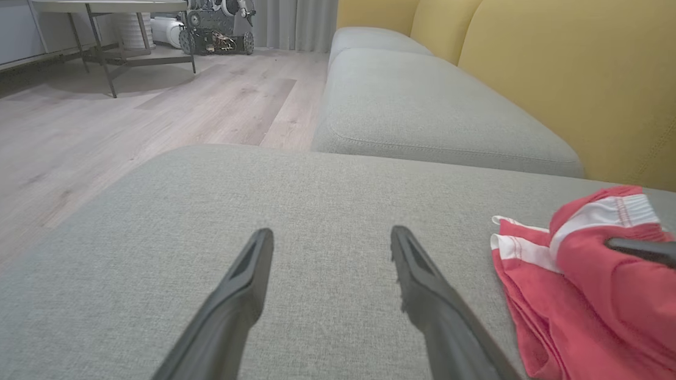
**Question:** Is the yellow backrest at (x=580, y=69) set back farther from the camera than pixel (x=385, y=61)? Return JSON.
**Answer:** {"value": false}

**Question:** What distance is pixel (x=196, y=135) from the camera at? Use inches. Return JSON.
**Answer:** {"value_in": 51.3}

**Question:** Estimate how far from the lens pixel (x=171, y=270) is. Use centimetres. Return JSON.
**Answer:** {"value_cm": 22.1}

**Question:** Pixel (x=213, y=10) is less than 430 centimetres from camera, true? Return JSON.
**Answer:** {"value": true}

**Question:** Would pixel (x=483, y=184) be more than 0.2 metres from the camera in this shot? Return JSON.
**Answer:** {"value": true}

